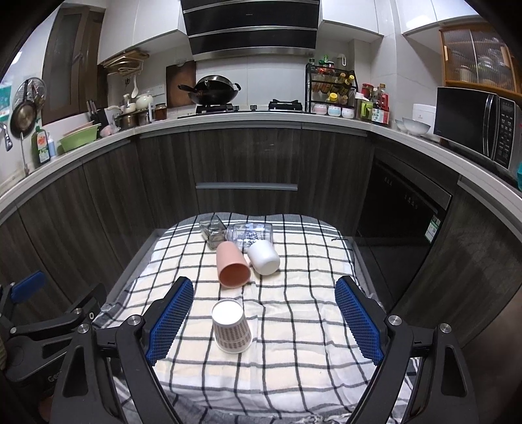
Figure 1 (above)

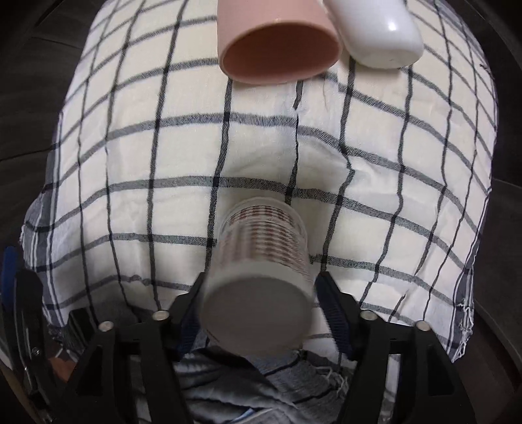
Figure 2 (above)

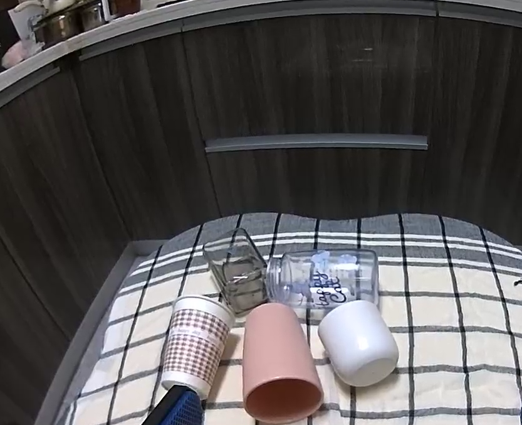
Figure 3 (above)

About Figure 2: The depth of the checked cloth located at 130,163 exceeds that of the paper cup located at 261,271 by 2.9 in.
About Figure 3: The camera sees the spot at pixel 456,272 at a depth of 17.6 in.
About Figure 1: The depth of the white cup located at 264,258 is 18.0 in.
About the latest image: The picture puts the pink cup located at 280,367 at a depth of 12.1 in.
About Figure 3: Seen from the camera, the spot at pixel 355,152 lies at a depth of 37.9 in.
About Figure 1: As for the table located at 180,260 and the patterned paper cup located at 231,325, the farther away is the table.
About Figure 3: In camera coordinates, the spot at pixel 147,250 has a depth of 53.6 in.
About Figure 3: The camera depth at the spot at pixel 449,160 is 35.4 in.
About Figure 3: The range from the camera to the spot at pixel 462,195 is 37.0 in.
